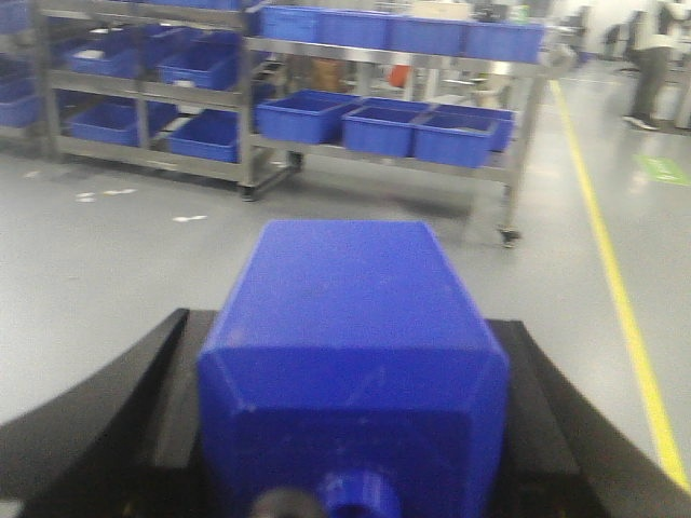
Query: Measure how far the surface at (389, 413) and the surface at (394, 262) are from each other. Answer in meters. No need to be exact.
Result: About 0.04 meters apart.
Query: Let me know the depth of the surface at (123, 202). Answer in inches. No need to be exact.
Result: Around 108 inches.
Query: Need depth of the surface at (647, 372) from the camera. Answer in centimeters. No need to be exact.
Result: Approximately 182 centimeters.
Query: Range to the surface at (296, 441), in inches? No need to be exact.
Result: Estimated at 3 inches.
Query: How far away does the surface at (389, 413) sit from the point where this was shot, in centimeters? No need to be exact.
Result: Approximately 7 centimeters.
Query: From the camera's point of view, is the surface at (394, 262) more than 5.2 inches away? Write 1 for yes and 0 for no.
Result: 0
